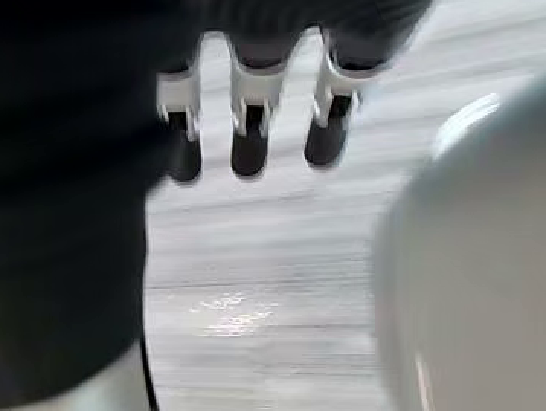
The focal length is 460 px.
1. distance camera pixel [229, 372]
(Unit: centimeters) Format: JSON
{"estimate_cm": 60.7}
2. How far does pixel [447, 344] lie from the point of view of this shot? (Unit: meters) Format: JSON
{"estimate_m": 0.217}
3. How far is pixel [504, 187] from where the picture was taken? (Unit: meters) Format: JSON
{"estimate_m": 0.200}
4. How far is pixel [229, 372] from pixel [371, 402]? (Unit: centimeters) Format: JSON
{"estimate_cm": 18.0}
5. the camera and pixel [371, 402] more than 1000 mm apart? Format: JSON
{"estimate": false}
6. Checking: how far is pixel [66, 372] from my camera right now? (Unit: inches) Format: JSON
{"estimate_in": 2.3}
